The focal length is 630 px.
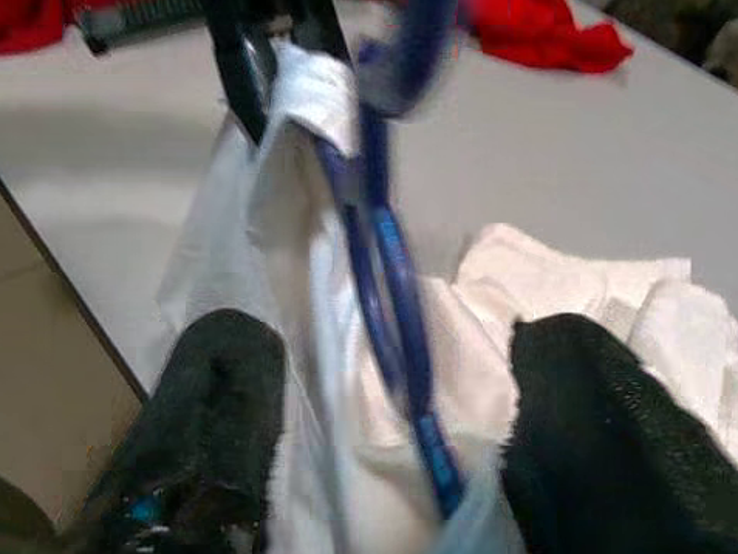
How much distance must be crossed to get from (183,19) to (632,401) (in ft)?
0.649

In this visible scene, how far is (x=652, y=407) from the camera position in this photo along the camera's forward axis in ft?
0.228

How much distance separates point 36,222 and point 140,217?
0.058 meters

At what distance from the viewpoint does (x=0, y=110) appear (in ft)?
1.404

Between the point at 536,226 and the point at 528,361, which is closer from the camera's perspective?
the point at 528,361

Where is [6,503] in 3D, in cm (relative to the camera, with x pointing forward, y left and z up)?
(51.3, 30.6, -19.1)

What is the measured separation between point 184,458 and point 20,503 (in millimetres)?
586

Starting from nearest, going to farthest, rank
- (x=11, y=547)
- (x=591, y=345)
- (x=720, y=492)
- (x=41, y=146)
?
(x=720, y=492)
(x=591, y=345)
(x=41, y=146)
(x=11, y=547)

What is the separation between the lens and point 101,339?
12.76 inches

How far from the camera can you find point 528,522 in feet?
0.256

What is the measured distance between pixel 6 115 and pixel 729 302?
20.58 inches

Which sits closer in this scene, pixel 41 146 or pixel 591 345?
pixel 591 345

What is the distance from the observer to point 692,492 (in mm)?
60

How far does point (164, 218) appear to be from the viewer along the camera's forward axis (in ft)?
1.258

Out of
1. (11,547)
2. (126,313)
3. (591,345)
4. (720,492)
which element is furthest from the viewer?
(11,547)

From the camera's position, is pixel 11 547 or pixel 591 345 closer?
pixel 591 345

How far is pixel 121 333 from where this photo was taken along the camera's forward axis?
321 millimetres

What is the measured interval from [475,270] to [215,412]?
0.342 metres

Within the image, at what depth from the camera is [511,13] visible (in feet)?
2.205

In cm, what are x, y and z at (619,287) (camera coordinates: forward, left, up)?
(41.3, -16.5, -0.7)

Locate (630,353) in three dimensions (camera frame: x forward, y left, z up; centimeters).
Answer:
(8.0, -3.4, -1.0)

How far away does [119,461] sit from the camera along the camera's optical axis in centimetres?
6.6

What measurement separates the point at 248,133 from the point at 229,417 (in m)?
0.127
